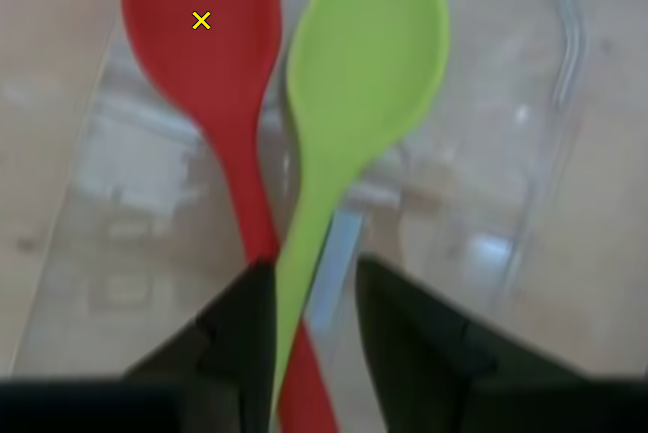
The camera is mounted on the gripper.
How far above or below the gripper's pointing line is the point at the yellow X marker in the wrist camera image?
up by 54 mm
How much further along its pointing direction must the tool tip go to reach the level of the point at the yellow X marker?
~33 mm
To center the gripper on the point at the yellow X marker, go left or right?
left
